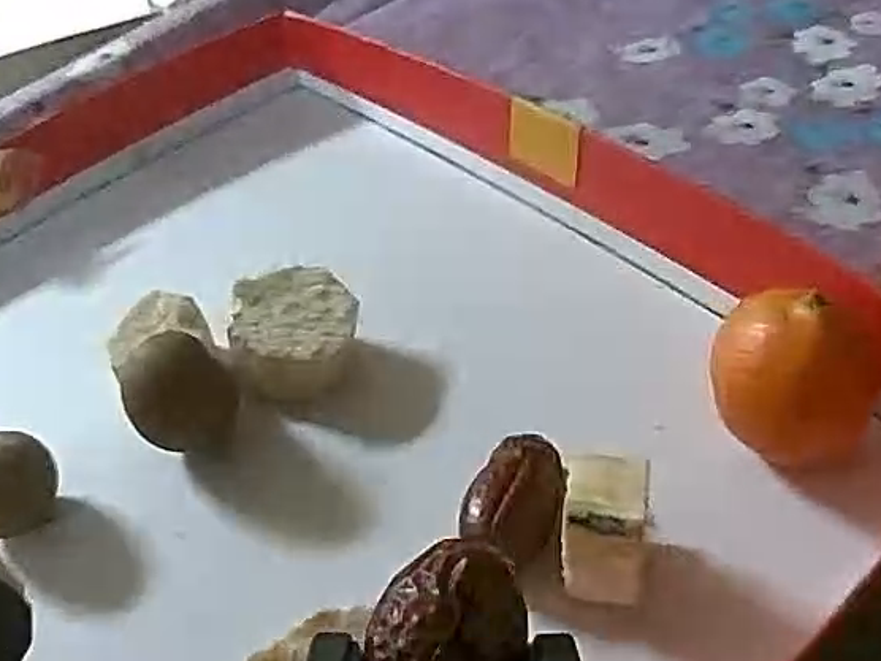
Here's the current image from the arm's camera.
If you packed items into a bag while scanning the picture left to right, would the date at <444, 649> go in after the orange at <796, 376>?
No
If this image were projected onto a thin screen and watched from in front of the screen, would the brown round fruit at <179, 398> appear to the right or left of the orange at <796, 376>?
Left
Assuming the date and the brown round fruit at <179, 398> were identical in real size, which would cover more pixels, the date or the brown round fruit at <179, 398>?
The date
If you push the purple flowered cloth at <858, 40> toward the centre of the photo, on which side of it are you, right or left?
Right
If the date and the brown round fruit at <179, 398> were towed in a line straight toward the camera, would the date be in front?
Yes
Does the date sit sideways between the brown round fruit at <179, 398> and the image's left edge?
No
